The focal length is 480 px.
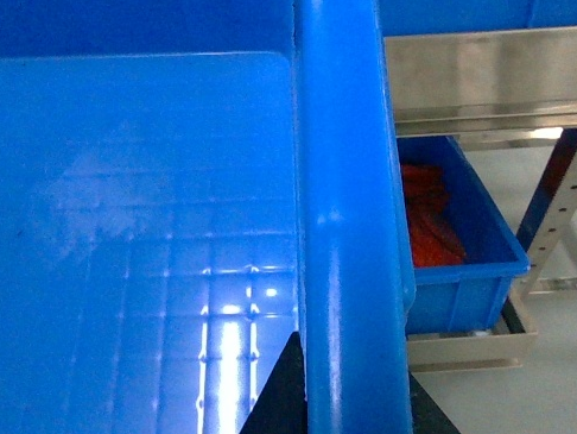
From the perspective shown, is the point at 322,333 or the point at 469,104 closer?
the point at 322,333

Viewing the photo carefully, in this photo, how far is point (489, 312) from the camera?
32.75 inches

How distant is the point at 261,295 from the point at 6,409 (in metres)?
0.130

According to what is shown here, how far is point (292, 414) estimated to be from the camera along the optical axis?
0.071 metres

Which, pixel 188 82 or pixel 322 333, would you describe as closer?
pixel 322 333

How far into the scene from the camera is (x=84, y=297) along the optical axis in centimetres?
24.3

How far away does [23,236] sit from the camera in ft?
0.845

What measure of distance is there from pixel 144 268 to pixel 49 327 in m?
0.054

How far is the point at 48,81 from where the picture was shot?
295 mm

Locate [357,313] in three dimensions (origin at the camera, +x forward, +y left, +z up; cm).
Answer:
(7.7, -1.1, -1.6)

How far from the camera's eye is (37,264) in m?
0.251

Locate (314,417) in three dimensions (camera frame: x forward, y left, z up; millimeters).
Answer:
(71, -4, -31)

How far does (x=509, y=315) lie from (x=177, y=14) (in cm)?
79.2

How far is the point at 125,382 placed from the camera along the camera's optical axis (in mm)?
224

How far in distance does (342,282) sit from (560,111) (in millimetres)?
538

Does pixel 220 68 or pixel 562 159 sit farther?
pixel 562 159

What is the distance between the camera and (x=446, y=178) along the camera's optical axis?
938 millimetres
